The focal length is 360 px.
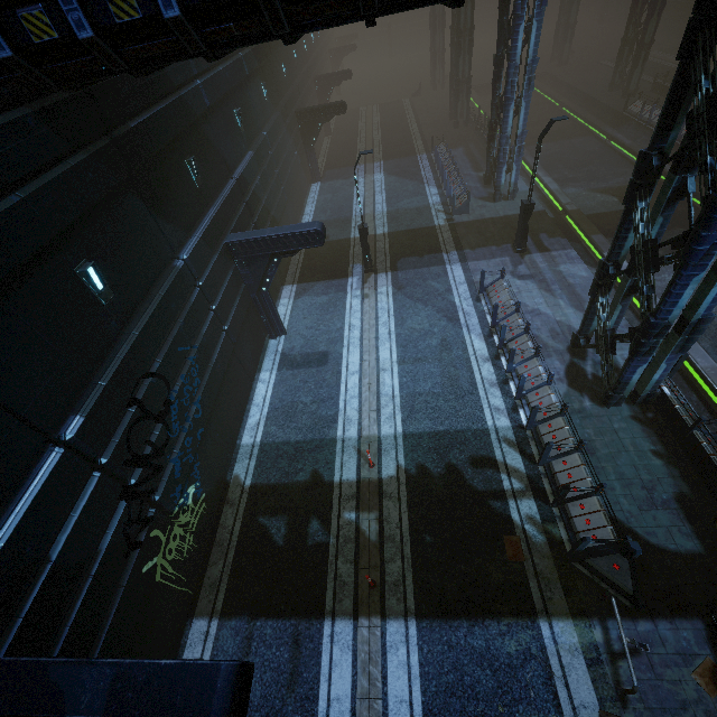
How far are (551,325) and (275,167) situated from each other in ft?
53.0

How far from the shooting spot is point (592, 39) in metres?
47.0

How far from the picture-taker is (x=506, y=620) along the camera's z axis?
830 cm

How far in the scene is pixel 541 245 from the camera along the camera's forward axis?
18.0 m

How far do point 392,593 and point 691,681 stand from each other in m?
6.13

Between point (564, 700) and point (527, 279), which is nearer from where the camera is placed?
point (564, 700)

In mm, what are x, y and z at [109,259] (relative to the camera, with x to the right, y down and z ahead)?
(-5535, -2202, 7961)

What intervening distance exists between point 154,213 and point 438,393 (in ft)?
34.0

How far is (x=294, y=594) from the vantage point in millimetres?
9367

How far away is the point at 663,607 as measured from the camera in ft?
26.3

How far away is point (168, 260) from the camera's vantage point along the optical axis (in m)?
10.0

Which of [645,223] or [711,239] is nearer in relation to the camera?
[711,239]

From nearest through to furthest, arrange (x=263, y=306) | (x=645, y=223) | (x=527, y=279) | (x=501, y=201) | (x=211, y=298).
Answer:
(x=645, y=223) → (x=211, y=298) → (x=263, y=306) → (x=527, y=279) → (x=501, y=201)

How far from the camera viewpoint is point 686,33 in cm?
706

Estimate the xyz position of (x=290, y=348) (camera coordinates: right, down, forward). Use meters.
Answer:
(-2.99, -0.42, 15.82)

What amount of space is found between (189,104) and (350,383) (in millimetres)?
10729

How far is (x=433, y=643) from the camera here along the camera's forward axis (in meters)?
8.23

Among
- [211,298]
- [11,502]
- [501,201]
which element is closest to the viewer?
[11,502]

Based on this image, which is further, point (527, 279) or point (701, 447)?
point (527, 279)

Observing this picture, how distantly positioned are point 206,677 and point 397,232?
20707 mm

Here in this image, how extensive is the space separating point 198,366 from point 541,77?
165 ft

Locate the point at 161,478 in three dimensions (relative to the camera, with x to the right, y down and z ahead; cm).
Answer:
(-480, 294, 875)

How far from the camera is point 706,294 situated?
27.0 ft
